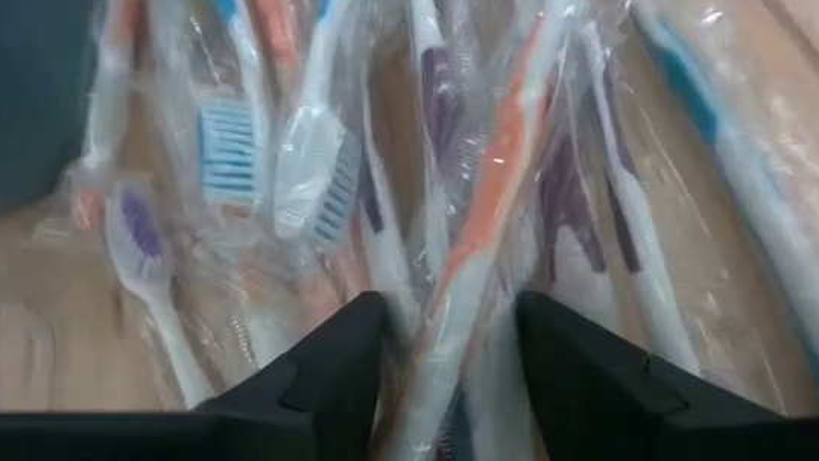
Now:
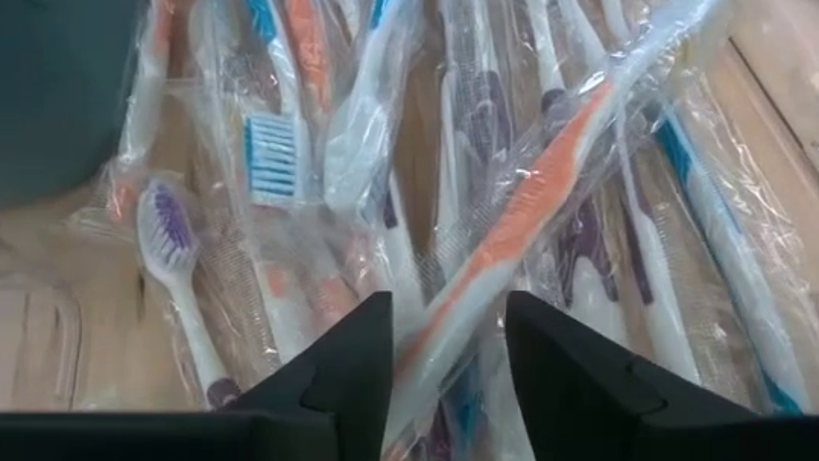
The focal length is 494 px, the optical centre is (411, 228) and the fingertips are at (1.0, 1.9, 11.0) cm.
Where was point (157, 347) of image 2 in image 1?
[137, 369]
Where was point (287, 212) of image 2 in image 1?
[249, 209]
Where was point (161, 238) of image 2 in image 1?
[130, 247]
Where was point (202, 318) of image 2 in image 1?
[184, 333]
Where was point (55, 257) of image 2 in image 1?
[22, 274]
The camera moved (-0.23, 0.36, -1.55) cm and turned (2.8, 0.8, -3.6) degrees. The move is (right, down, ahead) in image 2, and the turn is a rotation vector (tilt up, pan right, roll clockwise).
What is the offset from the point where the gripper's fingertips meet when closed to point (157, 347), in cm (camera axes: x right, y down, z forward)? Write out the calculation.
In image 1: (137, 369)
Lens distortion: small
Corrected for the turn = (137, 369) rotated by (-2.8, -0.8, 3.6) degrees = (115, 379)
Parallax in x = 115 - 157 = -42 px
Pixels from centre = 115 - 411 = -296 px
Depth = (focal length * move right - pixels from centre * move ahead) / parallax = (494 * (-0.23) - (-296) * (-1.55)) / (-42) = (-113.62 - 458.8) / (-42) = -572.42 / (-42) = 13.6 cm
Right of the camera = (x - centre x) * depth / focal length = (157 - 411) * 13.6 / 494 = -7.0 cm
Down from the camera = (y - centre y) * depth / focal length = (347 - 228) * 13.6 / 494 = 3.3 cm
Offset = (right, down, depth) - fingertips = (-7.0, 3.3, 13.6) - (1.0, 1.9, 11.0) = (-8.0, 1.4, 2.6) cm
Would the fingertips close on that exact spot? no
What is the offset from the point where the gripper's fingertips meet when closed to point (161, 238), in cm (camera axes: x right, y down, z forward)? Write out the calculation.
In image 1: (130, 247)
Lens distortion: small
Corrected for the turn = (130, 247) rotated by (-2.8, -0.8, 3.6) degrees = (119, 253)
Parallax in x = 119 - 161 = -42 px
Pixels from centre = 119 - 411 = -292 px
Depth = (focal length * move right - pixels from centre * move ahead) / parallax = (494 * (-0.23) - (-292) * (-1.55)) / (-42) = (-113.62 - 452.6) / (-42) = -566.22 / (-42) = 13.5 cm
Right of the camera = (x - centre x) * depth / focal length = (161 - 411) * 13.5 / 494 = -6.8 cm
Down from the camera = (y - centre y) * depth / focal length = (238 - 228) * 13.5 / 494 = 0.3 cm
Offset = (right, down, depth) - fingertips = (-6.8, 0.3, 13.5) - (1.0, 1.9, 11.0) = (-7.8, -1.6, 2.5) cm
Would the fingertips close on that exact spot? no
